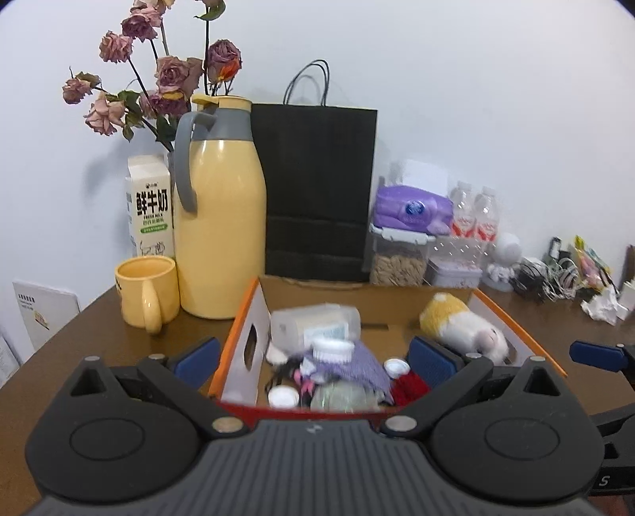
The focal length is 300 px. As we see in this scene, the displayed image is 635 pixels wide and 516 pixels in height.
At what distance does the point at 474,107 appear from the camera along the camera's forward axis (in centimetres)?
52.4

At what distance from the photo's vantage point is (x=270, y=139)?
0.476m

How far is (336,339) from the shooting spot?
0.305m

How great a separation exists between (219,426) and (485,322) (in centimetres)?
31.7

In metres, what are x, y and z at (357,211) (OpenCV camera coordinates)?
(0.072, -0.093, 0.501)

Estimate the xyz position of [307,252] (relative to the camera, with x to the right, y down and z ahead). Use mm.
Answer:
(-15, -24, 530)

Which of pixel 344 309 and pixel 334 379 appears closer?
pixel 334 379

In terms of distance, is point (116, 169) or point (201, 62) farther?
point (116, 169)

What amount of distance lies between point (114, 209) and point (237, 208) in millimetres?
469

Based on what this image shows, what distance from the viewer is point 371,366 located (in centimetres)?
29.2

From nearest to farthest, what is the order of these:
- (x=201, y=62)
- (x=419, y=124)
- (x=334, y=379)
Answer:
(x=334, y=379), (x=201, y=62), (x=419, y=124)

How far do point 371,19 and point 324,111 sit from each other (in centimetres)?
28.5

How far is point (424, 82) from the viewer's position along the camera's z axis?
51.3cm

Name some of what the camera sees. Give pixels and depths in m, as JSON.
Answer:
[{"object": "box", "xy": [254, 317], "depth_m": 0.332}]

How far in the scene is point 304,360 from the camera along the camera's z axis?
0.283 meters

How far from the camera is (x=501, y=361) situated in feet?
0.901

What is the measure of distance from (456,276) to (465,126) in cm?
33.3

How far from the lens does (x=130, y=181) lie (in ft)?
1.344
